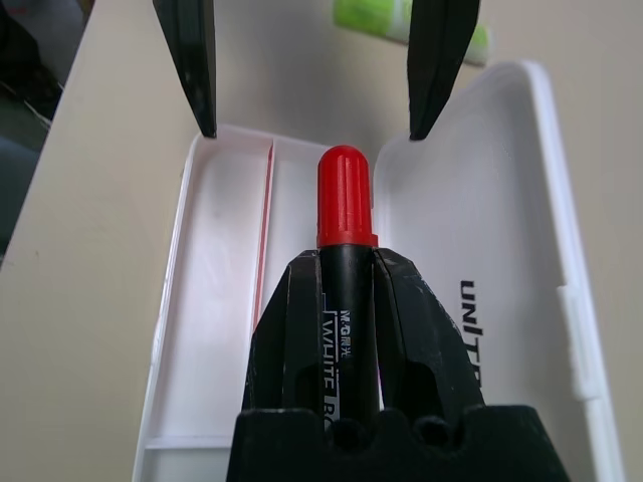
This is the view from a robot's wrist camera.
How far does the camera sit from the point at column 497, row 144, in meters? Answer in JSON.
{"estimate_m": 0.138}

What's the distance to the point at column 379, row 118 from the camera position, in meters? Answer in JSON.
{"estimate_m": 0.235}

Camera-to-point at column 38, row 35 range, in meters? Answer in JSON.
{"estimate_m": 0.986}

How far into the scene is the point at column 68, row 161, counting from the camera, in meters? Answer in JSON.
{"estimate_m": 0.178}

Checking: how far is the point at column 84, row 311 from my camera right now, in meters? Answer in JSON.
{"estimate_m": 0.161}

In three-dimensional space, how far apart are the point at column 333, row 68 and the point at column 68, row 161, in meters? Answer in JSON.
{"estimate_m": 0.153}

